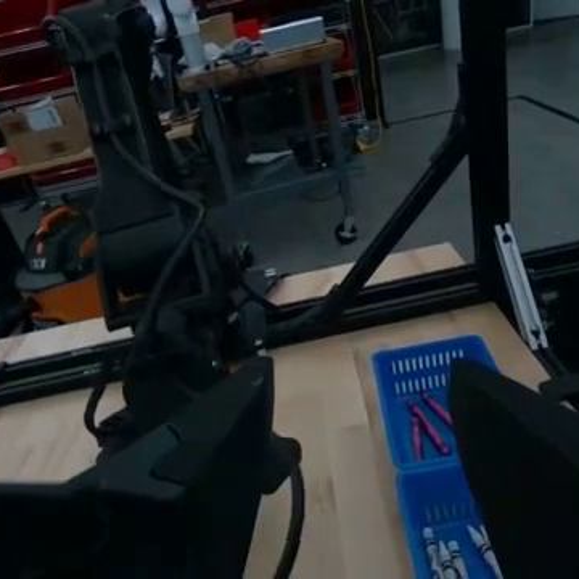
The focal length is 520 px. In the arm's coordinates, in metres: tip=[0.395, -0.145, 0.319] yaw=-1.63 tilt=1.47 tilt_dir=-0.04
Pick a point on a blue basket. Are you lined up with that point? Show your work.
Blue basket: at (414, 369)
Spot straight below the gripper: below the image
Offset right in the image ≈ 0.045 m
Offset up in the image ≈ 0.365 m
Image right, in the arm's axes = (cos(yaw), sin(yaw)) = (cos(-1.63), sin(-1.63)) = (-0.059, -0.998)
Image up, in the arm's axes = (-sin(yaw), cos(yaw)) = (0.998, -0.059)
Move = offset right * image right + offset up * image up = 0.045 * (-0.059, -0.998) + 0.365 * (0.998, -0.059) = (0.362, -0.066) m
Goal = tip + move = (0.395, -0.145) + (0.362, -0.066) = (0.757, -0.211) m
Distance to move = sqrt(0.362^2 + (-0.066)^2) = 0.368 m
Lined up (within 0.02 m)? 0.368 >= 0.02, so no
